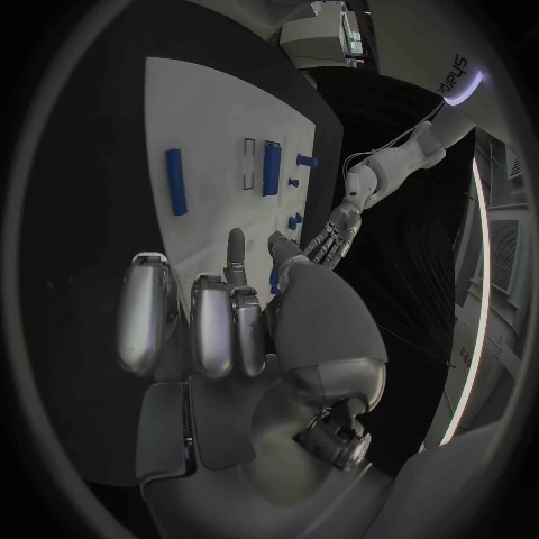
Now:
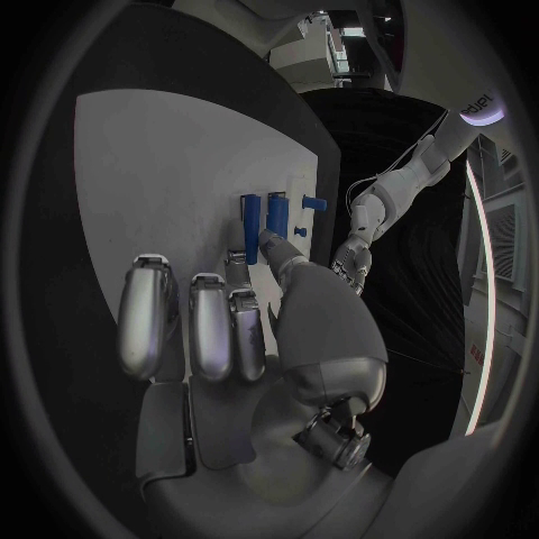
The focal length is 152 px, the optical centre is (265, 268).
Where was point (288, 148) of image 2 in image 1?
[286, 113]
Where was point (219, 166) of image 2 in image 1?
[233, 117]
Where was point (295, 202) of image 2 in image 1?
[290, 158]
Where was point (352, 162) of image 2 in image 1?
[356, 141]
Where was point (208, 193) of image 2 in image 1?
[224, 133]
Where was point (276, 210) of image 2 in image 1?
[271, 155]
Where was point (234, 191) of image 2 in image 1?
[241, 136]
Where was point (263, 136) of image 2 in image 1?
[266, 101]
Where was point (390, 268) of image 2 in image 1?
[384, 247]
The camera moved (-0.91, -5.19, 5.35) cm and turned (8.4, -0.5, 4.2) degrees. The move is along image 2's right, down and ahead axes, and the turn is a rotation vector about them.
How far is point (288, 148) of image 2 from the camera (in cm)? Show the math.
In image 1: (286, 113)
Lens distortion: too large to triangulate
Depth by eye ≈ 19.9 cm
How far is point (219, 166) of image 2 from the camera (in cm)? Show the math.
In image 1: (233, 117)
Lens distortion: too large to triangulate
Depth by eye ≈ 11.5 cm
